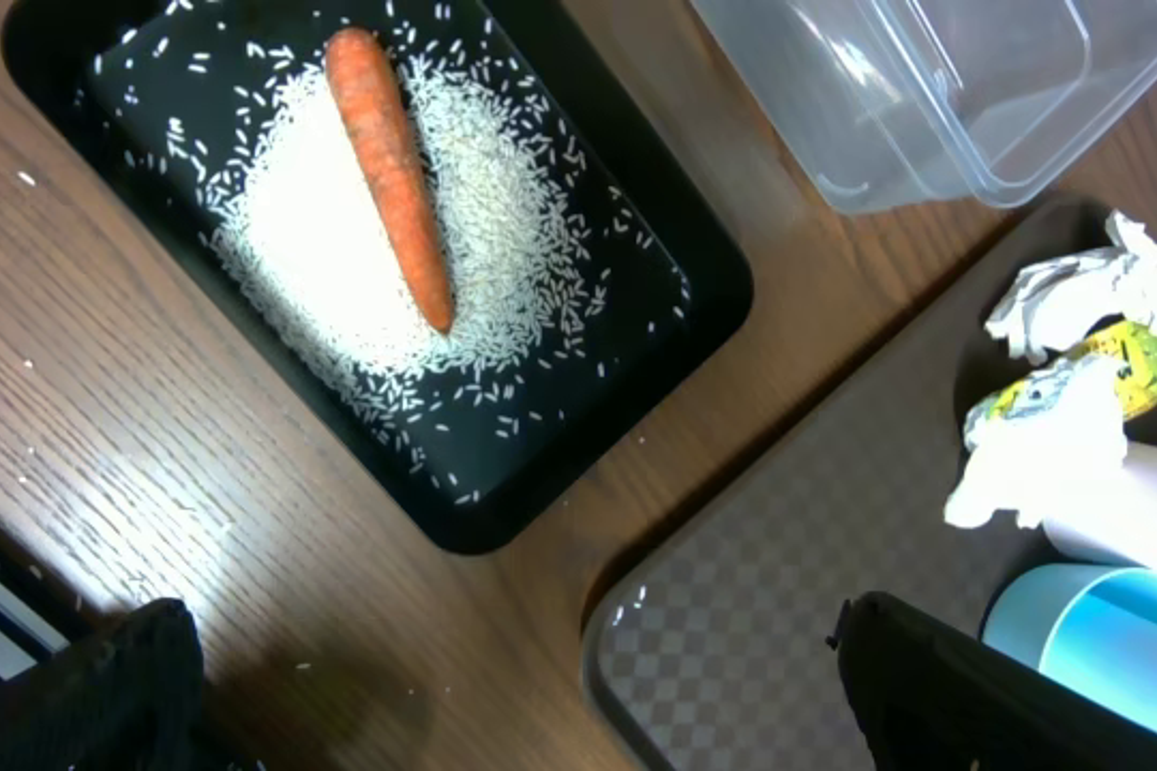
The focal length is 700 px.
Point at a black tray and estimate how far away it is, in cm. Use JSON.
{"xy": [678, 268], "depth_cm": 34.1}
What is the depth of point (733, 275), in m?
0.330
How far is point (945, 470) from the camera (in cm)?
38.9
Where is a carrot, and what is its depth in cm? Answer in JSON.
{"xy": [361, 73], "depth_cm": 27.9}
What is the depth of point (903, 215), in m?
0.378
